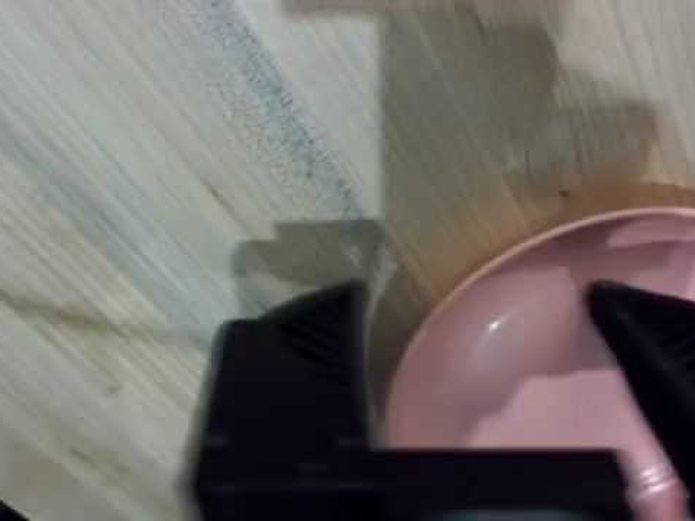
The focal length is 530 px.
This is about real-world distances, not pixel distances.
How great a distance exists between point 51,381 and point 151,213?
0.284 feet

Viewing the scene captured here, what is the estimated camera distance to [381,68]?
0.559ft

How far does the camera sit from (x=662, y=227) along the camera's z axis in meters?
0.190

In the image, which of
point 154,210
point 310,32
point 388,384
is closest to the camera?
point 310,32

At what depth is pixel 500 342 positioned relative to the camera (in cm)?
21.3

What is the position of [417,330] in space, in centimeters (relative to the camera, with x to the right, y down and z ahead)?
(2.7, 2.7, 20.0)

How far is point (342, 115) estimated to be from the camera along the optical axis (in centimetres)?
17.6

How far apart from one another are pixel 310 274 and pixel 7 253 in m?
0.108

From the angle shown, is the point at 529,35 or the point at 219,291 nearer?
the point at 529,35

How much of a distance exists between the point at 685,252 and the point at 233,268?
0.590 feet

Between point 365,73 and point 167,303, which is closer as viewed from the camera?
point 365,73

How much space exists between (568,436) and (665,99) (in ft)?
0.482

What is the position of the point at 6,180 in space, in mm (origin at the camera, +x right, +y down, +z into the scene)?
(-115, -27, 181)

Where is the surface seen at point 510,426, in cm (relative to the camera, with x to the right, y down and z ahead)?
(7.2, 7.4, 23.2)

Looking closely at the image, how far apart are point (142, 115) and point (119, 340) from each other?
0.089 m

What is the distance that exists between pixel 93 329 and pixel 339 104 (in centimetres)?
12.7

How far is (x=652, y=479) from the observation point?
23.7cm

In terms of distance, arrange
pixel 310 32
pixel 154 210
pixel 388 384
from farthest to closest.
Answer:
pixel 388 384
pixel 154 210
pixel 310 32

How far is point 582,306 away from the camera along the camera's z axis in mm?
212

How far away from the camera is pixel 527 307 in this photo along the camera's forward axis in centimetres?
20.7

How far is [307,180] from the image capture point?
7.27 inches

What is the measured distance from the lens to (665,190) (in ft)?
0.625

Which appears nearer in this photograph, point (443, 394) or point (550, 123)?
point (550, 123)
